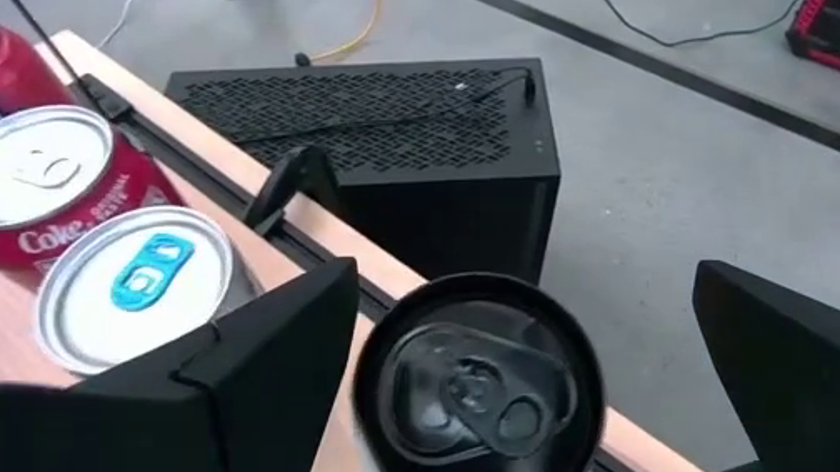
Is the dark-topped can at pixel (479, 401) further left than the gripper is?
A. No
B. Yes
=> B. Yes
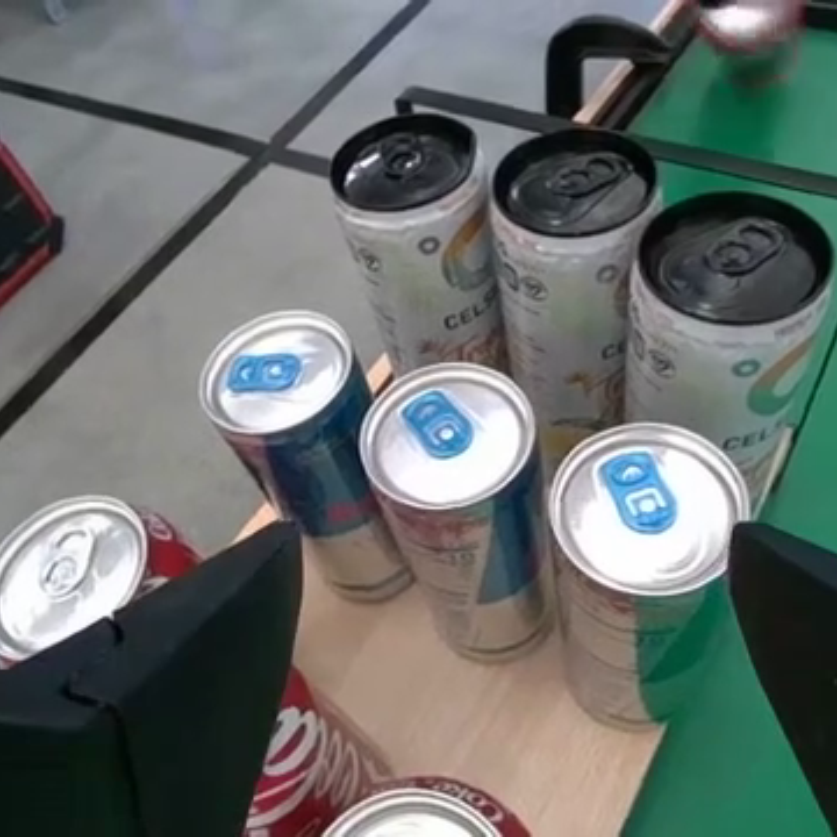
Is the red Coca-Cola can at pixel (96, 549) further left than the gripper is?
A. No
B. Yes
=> B. Yes
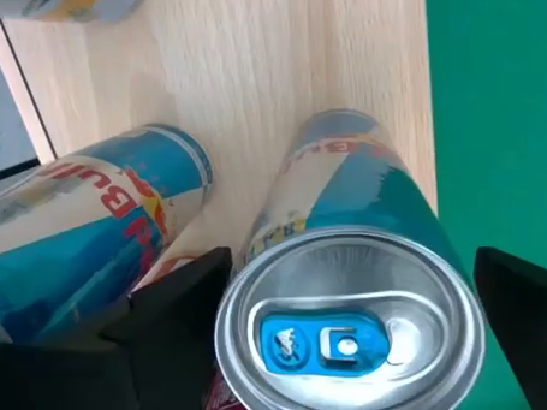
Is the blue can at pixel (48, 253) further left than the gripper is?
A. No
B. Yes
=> B. Yes
